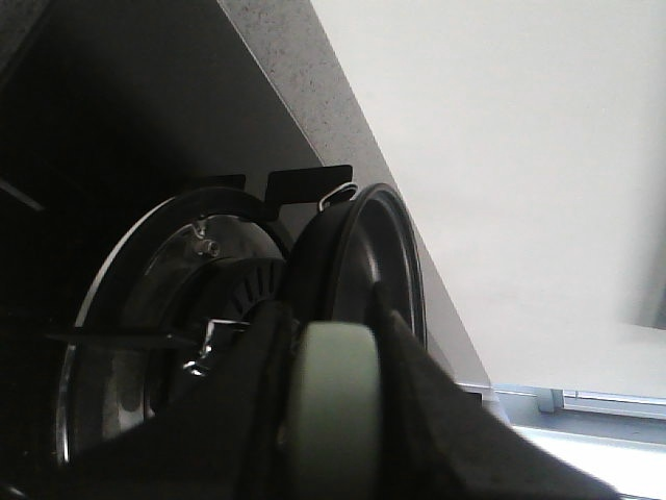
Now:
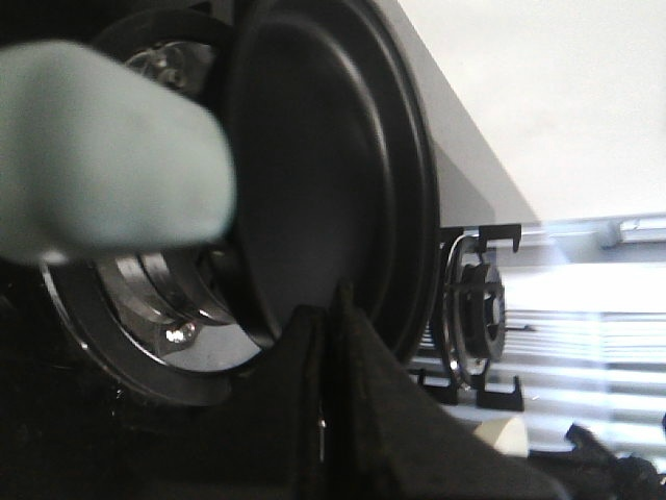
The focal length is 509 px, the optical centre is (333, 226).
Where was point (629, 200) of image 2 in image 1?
[577, 377]
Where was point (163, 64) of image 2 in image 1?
[203, 234]
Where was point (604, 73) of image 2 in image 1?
[566, 264]
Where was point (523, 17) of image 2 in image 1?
[502, 207]
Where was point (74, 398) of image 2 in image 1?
out of view
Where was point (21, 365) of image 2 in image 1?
out of view
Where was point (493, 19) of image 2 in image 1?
[475, 204]
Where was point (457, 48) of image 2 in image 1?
[439, 220]
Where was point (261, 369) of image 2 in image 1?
on the gripper
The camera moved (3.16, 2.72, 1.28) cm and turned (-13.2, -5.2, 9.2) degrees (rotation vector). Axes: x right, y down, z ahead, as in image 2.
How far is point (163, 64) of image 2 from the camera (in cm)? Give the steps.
Same point in image 1: (203, 234)
Lens distortion: small
Without the rotation = (203, 234) rotated by (13.2, 5.2, -9.2) degrees = (243, 134)
Disparity in x = 243 - 163 = 80 px
Pixels from centre = 243 - 333 = -90 px
Depth = (focal length * move right - pixels from centre * move ahead) / disparity = (509 * 3.16 - (-90) * 1.28) / 80 = (1608.44 - (-115.2)) / 80 = 1723.64 / 80 = 21.5 cm
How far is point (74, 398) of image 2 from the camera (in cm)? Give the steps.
Same point in image 1: out of view, so can't triangulate
Depth by eye: about 18.8 cm
